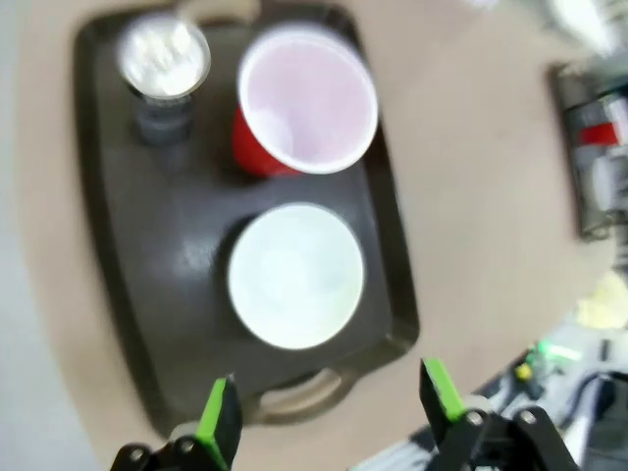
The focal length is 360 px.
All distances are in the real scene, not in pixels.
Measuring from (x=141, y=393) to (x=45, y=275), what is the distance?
4.99 inches

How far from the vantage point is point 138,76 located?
16.7 cm

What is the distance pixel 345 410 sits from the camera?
0.353 metres

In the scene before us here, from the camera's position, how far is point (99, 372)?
0.250 m

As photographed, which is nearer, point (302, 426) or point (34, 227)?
point (34, 227)

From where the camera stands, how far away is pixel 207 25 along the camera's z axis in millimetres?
288

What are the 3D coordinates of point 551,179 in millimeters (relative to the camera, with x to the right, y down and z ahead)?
(441, -115, 551)

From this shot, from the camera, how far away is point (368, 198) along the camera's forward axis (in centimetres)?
36.6

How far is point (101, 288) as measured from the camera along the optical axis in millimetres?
235

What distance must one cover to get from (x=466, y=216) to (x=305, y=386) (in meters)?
0.291

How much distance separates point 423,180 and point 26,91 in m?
0.431

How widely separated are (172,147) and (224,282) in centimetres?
12.5

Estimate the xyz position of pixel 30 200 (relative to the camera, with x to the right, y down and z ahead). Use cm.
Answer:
(-23.6, -3.4, 22.9)

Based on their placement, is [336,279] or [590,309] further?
[590,309]

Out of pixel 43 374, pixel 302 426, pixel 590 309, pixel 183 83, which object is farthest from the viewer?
pixel 590 309

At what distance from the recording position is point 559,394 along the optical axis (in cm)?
83.8

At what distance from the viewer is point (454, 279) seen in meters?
0.425

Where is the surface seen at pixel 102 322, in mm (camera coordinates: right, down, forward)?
(-176, 68, 255)

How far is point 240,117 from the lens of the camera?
22.1 cm

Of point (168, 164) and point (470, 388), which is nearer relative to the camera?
point (168, 164)

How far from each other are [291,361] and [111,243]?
0.641 feet

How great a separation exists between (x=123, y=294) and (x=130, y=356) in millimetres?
51

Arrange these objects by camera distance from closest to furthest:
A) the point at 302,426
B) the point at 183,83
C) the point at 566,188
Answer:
the point at 183,83
the point at 302,426
the point at 566,188
